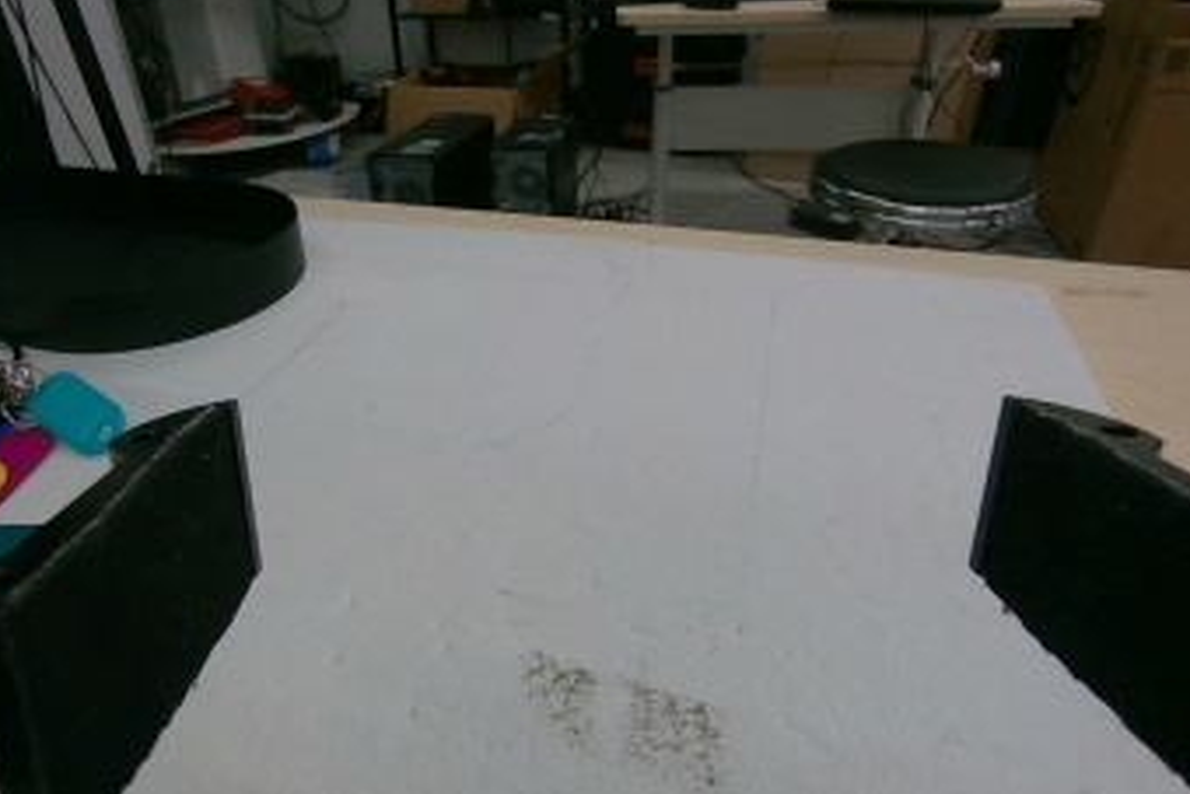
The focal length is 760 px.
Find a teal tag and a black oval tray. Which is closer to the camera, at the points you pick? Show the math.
Teal tag: pixel (71, 407), depth ~ 28.5 cm
Black oval tray: pixel (71, 260), depth ~ 43.7 cm
Comparison: 28.5 < 43.7
Answer: teal tag
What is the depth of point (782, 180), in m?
2.626
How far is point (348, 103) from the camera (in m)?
3.265
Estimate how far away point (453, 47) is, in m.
3.260
